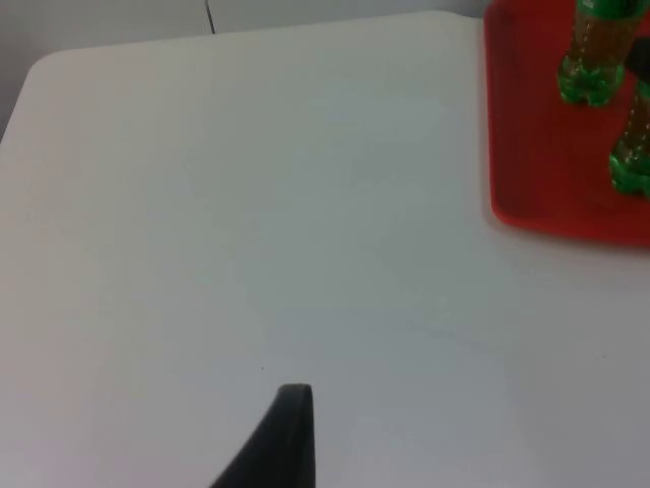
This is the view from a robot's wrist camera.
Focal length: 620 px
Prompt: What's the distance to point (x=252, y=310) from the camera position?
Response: 48.3 cm

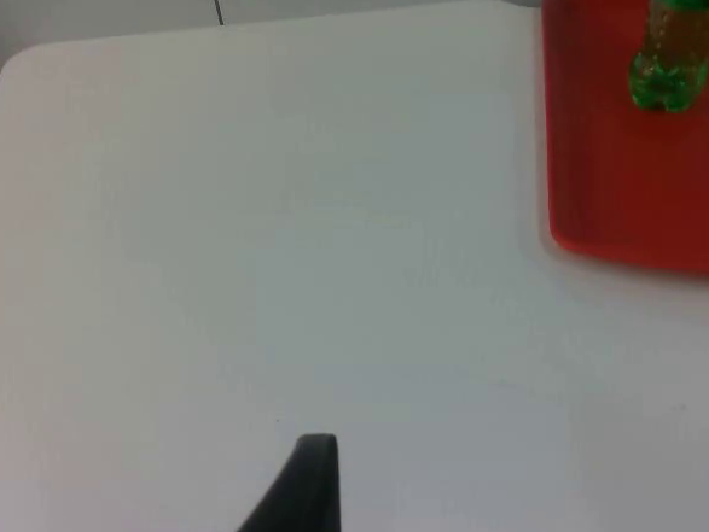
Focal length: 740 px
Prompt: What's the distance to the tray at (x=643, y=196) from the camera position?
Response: 54.9 cm

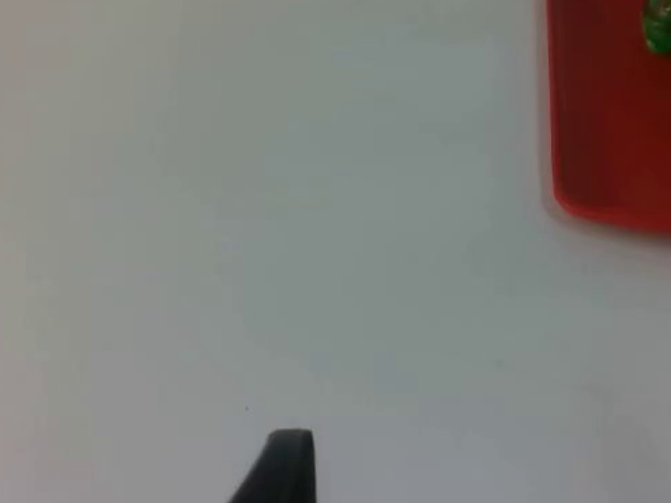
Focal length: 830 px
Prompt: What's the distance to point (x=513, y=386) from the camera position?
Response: 44.7 cm

